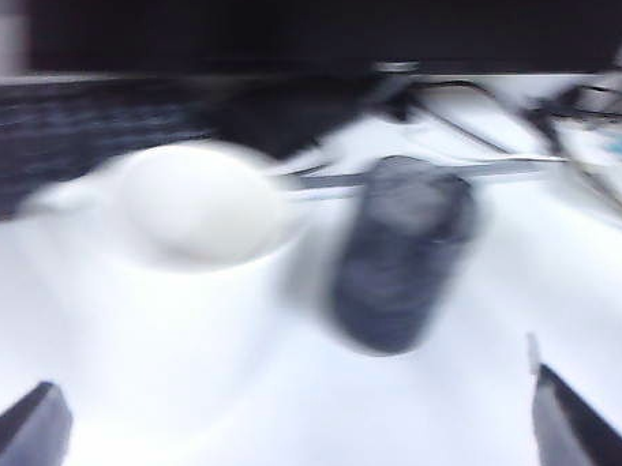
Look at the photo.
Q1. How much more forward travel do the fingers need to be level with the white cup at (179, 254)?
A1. 18.6cm

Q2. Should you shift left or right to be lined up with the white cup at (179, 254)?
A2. left

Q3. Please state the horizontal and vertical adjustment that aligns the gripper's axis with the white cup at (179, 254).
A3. 8.2cm left; 12.4cm down

